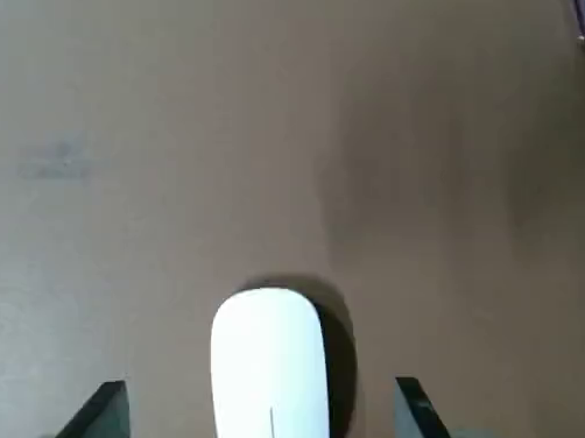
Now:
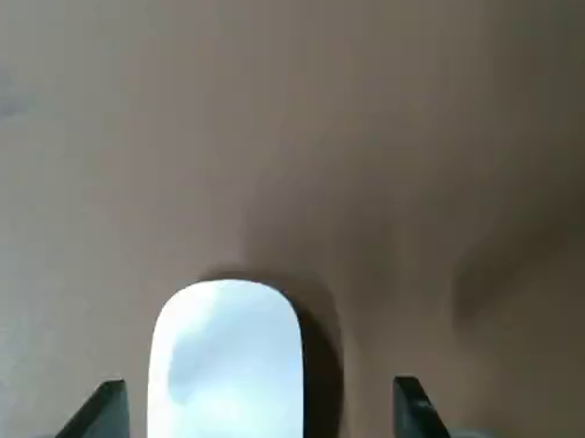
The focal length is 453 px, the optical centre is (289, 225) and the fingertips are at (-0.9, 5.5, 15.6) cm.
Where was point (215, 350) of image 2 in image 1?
[258, 343]
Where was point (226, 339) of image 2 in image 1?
[266, 334]
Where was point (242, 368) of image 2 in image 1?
[277, 357]
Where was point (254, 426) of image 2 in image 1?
[288, 401]
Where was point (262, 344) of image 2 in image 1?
[291, 338]
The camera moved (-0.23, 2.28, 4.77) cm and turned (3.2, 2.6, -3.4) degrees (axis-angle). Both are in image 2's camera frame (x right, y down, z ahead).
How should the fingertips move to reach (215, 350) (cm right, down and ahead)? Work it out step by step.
In image 1: (258, 343)
Lens distortion: small, but the point shifts too little to triangulate reliably
Estimated depth: about 16.4 cm
Right of the camera = (x - centre x) * depth / focal length = (215 - 289) * 16.4 / 453 = -2.7 cm
Down from the camera = (y - centre y) * depth / focal length = (350 - 225) * 16.4 / 453 = 4.5 cm
Offset = (right, down, depth) - fingertips = (-2.7, 4.5, 16.4) - (-0.9, 5.5, 15.6) = (-1.8, -1.0, 0.8) cm
If I closed now, would that point be between the fingertips? maybe
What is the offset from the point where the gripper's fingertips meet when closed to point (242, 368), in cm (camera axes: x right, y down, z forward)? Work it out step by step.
In image 1: (277, 357)
Lens distortion: small
With the camera's turn undone = (277, 357) rotated by (-3.2, -2.6, 3.4) degrees = (247, 384)
Parallax in y = 384 - 368 = 16 px
Pixels from centre = 384 - 225 = 159 px
Depth = (focal length * move down - pixels from centre * move ahead) / parallax = (453 * 2.28 - 159 * 4.77) / 16 = (1032.84 - 758.43) / 16 = 274.41 / 16 = 17.2 cm
Right of the camera = (x - centre x) * depth / focal length = (242 - 289) * 17.2 / 453 = -1.8 cm
Down from the camera = (y - centre y) * depth / focal length = (368 - 225) * 17.2 / 453 = 5.4 cm
Offset = (right, down, depth) - fingertips = (-1.8, 5.4, 17.2) - (-0.9, 5.5, 15.6) = (-0.9, -0.1, 1.6) cm
If I closed now, would that point be between the fingertips? maybe
